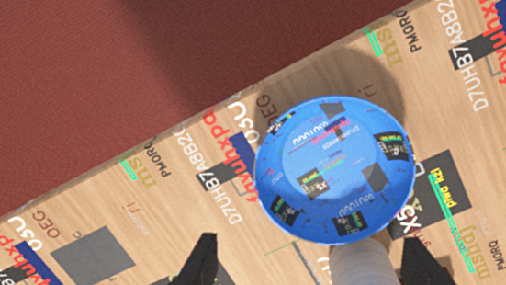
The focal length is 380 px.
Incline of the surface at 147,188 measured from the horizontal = 0 deg
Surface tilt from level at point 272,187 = 51 deg
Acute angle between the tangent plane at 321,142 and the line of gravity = 90 deg
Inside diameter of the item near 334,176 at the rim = 11.0 centimeters
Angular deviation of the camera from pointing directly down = 20 deg
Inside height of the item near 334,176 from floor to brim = 3.2 centimeters
